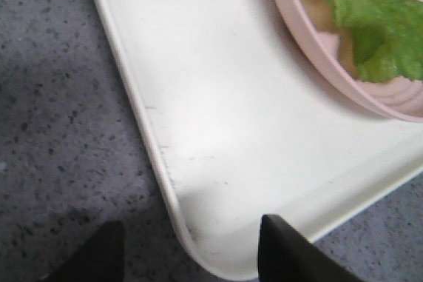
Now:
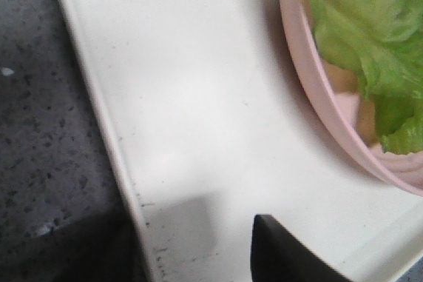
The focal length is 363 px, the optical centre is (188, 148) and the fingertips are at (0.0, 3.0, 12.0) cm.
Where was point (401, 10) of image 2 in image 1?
out of view
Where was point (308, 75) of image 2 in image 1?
[291, 17]
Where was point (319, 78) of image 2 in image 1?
[301, 19]
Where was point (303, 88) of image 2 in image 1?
[288, 29]
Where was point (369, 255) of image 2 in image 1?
[358, 178]
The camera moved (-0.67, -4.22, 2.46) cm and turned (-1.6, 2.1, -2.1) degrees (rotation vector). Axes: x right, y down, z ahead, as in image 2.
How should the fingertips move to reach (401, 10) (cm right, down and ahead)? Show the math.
Match in image 1: out of view, so can't triangulate
Estimated depth ≈ 16.9 cm
Right of the camera = (x − centre x) × depth / focal length = (401 − 188) × 16.9 / 363 = 9.9 cm
Down from the camera = (y − centre y) × depth / focal length = (10 − 148) × 16.9 / 363 = -6.4 cm
From the fingertips = (right, down, depth) − fingertips = (9.9, -6.4, 16.9) − (0.0, 3.0, 12.0) = (9.9, -9.4, 4.9) cm
Would closing now pinch that exact spot? no
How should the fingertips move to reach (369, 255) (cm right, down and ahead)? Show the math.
Match in image 1: (358, 178)
Lens distortion: small
Without the rotation = (358, 178) rotated by (1.6, -2.1, 2.1) degrees = (341, 173)
Disparity in y = 173 − 255 = -82 px
Pixels from centre = 173 − 148 = 25 px
Depth = (focal length × move down − pixels from centre × move ahead) / disparity = (363 × (-4.22) − 25 × 2.46) / (-82) = (-1531.86 − 61.5) / (-82) = -1593.36 / (-82) = 19.4 cm
Right of the camera = (x − centre x) × depth / focal length = (369 − 188) × 19.4 / 363 = 9.7 cm
Down from the camera = (y − centre y) × depth / focal length = (255 − 148) × 19.4 / 363 = 5.7 cm
From the fingertips = (right, down, depth) − fingertips = (9.7, 5.7, 19.4) − (0.0, 3.0, 12.0) = (9.7, 2.7, 7.4) cm
Would closing now pinch that exact spot? no
